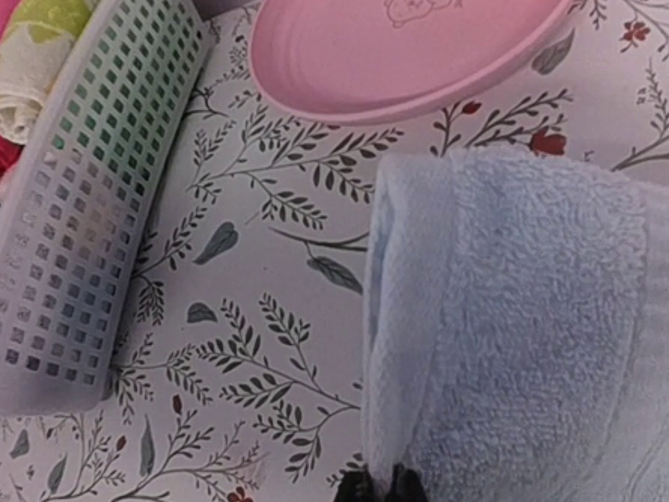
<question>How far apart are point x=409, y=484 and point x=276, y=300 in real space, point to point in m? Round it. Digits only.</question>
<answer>0.16</answer>
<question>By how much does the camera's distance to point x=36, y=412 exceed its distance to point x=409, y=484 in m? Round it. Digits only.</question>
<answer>0.14</answer>
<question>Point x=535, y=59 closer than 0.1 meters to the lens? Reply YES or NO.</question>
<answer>NO</answer>
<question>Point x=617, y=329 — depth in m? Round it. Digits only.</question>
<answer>0.12</answer>
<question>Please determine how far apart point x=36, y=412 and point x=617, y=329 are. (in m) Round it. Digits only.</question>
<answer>0.26</answer>
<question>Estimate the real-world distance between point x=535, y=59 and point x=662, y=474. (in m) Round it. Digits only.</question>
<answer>0.18</answer>
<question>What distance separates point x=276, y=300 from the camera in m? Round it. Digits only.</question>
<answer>0.24</answer>
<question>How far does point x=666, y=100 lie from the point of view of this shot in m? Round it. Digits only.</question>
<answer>0.17</answer>
